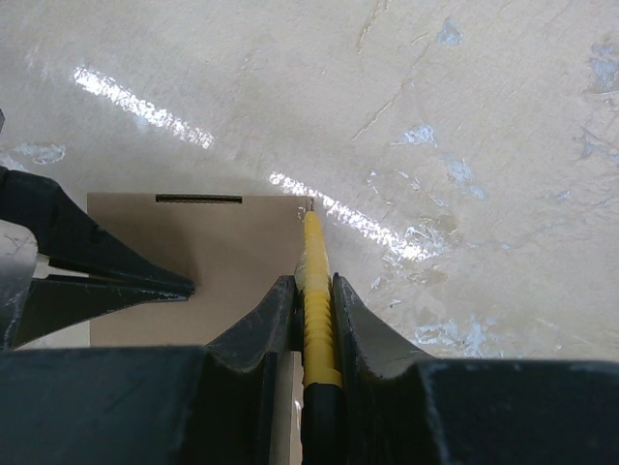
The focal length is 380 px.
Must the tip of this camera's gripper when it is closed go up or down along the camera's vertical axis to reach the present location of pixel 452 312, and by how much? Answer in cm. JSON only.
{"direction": "down", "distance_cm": 3.3}

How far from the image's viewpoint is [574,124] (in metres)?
0.26

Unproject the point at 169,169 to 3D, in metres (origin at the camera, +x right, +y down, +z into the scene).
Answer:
(-0.098, -0.046, 0.252)

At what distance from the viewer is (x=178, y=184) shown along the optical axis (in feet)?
0.83

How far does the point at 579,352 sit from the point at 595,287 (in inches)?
1.88

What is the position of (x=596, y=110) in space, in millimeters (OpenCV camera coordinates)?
(193, -88, 259)

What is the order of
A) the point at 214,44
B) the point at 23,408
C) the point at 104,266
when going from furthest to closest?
1. the point at 214,44
2. the point at 104,266
3. the point at 23,408

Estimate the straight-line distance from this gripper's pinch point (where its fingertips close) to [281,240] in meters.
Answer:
0.08

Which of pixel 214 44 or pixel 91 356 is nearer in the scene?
pixel 91 356

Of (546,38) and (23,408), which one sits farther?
(546,38)

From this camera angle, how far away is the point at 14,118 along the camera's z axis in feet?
0.81

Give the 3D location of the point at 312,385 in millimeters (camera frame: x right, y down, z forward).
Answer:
(-1, 35, 90)

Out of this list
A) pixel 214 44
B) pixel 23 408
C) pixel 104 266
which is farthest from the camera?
pixel 214 44

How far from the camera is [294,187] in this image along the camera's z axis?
255 millimetres

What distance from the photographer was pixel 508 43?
0.25 m

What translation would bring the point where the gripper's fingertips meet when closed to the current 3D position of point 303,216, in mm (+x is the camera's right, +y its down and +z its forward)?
(-7, -31, 75)

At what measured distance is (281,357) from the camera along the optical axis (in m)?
0.08

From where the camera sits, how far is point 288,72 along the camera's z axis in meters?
0.25

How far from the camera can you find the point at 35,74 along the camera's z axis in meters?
0.24

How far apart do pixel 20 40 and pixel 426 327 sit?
328 millimetres

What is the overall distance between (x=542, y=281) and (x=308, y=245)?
0.646 ft

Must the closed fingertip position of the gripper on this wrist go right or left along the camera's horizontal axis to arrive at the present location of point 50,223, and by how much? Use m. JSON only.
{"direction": "left", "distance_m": 0.083}

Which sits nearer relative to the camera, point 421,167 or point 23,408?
point 23,408

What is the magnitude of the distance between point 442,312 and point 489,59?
175mm

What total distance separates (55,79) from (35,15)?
41 millimetres

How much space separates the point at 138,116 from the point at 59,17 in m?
0.08

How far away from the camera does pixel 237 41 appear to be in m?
0.25
